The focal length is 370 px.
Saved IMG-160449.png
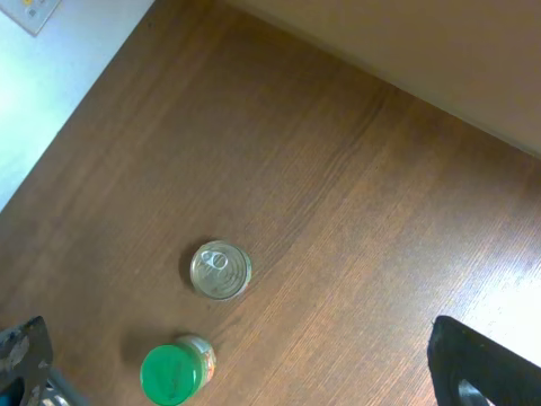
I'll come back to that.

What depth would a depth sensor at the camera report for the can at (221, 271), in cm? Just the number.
46.3
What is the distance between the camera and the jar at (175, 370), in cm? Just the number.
39.6
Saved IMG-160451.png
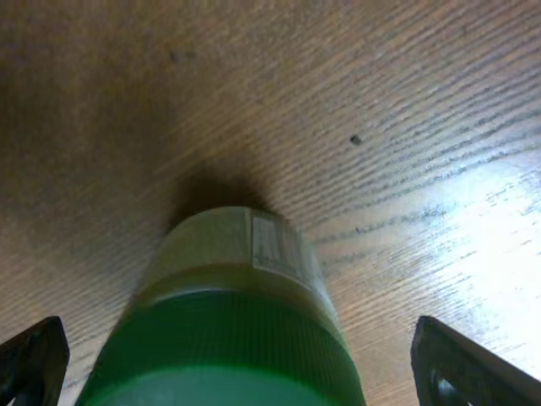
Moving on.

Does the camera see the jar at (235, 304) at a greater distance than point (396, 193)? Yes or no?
No.
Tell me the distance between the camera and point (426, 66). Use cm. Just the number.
12.6
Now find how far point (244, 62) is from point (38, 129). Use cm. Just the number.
7.9
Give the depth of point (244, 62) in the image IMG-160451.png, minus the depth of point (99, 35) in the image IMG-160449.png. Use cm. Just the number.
-42.6
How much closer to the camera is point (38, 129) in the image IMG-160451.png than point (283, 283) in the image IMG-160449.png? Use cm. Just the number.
35.2
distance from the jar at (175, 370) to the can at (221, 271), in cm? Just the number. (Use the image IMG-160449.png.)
12.6
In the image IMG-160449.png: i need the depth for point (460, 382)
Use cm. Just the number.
8.5
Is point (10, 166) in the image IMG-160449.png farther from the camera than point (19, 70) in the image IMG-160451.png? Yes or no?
Yes.
